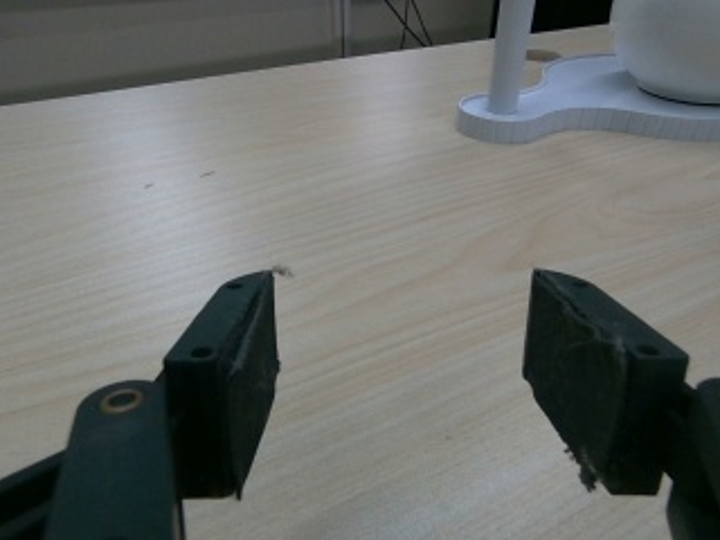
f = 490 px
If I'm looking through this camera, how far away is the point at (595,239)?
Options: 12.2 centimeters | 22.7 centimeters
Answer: 22.7 centimeters
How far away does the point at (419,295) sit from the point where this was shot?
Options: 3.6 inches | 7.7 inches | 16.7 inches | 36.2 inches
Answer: 7.7 inches
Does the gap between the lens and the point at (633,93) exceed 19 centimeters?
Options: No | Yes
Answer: Yes
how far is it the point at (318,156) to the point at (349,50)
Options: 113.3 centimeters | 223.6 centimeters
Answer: 113.3 centimeters
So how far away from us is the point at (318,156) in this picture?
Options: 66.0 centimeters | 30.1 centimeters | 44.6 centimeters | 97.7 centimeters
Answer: 30.1 centimeters
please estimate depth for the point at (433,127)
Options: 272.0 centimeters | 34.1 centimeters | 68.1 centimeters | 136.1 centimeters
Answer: 34.1 centimeters
